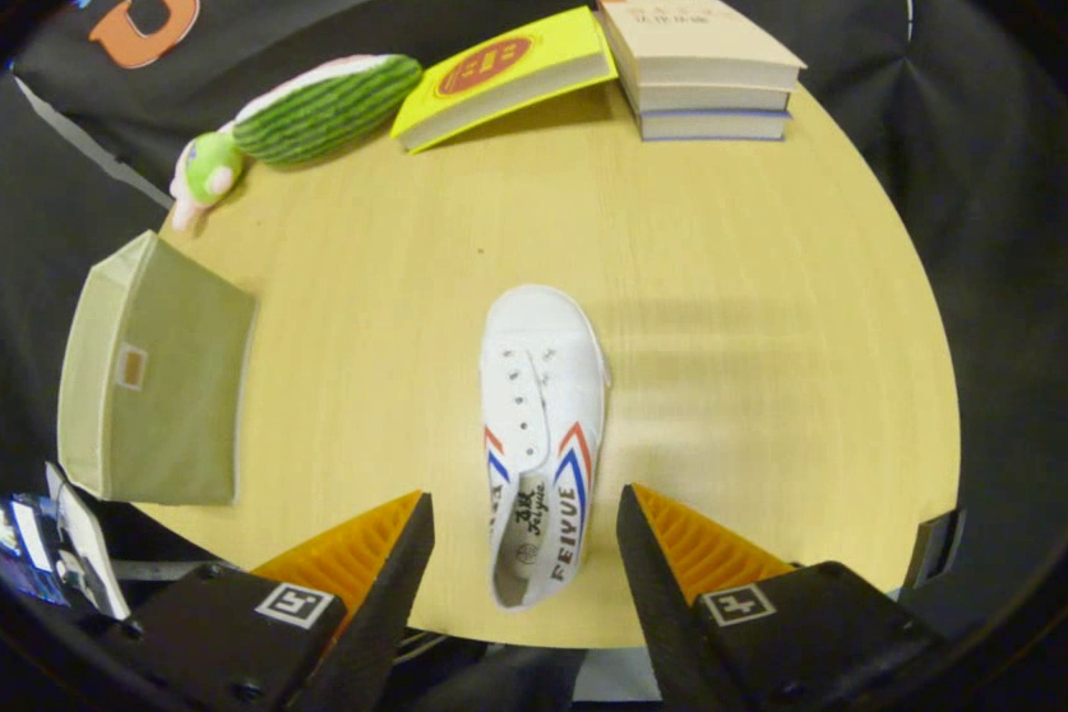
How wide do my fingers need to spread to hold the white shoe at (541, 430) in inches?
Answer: 2.9 inches
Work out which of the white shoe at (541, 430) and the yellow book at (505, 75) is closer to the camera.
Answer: The white shoe
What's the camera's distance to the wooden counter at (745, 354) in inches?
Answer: 11.1 inches
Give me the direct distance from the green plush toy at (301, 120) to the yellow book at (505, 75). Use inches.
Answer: 10.5 inches
